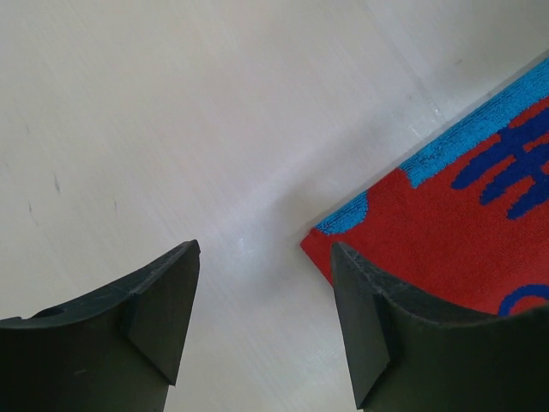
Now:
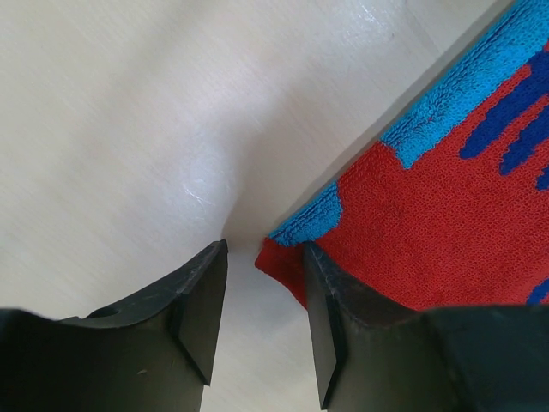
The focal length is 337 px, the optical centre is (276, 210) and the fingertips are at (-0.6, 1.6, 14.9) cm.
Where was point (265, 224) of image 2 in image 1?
[312, 213]
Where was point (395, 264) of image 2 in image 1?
[399, 258]
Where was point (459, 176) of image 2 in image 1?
[450, 200]
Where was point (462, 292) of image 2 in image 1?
[450, 290]
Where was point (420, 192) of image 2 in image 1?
[422, 207]
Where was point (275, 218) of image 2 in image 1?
[320, 212]
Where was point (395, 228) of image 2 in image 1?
[402, 230]
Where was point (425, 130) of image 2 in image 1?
[427, 163]
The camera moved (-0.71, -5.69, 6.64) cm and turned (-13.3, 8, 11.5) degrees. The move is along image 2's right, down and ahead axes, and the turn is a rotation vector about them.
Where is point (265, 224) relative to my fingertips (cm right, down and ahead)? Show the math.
Match in image 1: (312, 213)
Lens distortion: small
Without the rotation = (312, 213) rotated by (13.3, -8, -11.5) degrees = (257, 131)
Shift in y = 131 - 224 = -93 px
Pixels from centre = 131 - 210 = -79 px
Depth = (focal length × move down - pixels from centre × move ahead) / shift = (337 × (-5.69) - (-79) × 6.64) / (-93) = (-1917.53 - (-524.56)) / (-93) = -1392.97 / (-93) = 15.0 cm
Right of the camera = (x - centre x) × depth / focal length = (265 - 276) × 15.0 / 337 = -0.5 cm
Down from the camera = (y - centre y) × depth / focal length = (224 - 210) × 15.0 / 337 = 0.6 cm
Offset = (right, down, depth) - fingertips = (-0.5, 0.6, 15.0) - (-0.6, 1.6, 14.9) = (0.1, -1.0, 0.1) cm
Between the fingers? maybe
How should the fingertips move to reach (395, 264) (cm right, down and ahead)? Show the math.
Match in image 1: (399, 258)
Lens distortion: small
Without the rotation = (399, 258) rotated by (13.3, -8, -11.5) degrees = (347, 159)
Shift in y = 159 - 264 = -105 px
Pixels from centre = 159 - 210 = -51 px
Depth = (focal length × move down - pixels from centre × move ahead) / shift = (337 × (-5.69) - (-51) × 6.64) / (-105) = (-1917.53 - (-338.64)) / (-105) = -1578.89 / (-105) = 15.0 cm
Right of the camera = (x - centre x) × depth / focal length = (395 - 276) × 15.0 / 337 = 5.3 cm
Down from the camera = (y - centre y) × depth / focal length = (264 - 210) × 15.0 / 337 = 2.4 cm
Offset = (right, down, depth) - fingertips = (5.3, 2.4, 15.0) - (-0.6, 1.6, 14.9) = (5.9, 0.8, 0.1) cm
Between the fingers? no
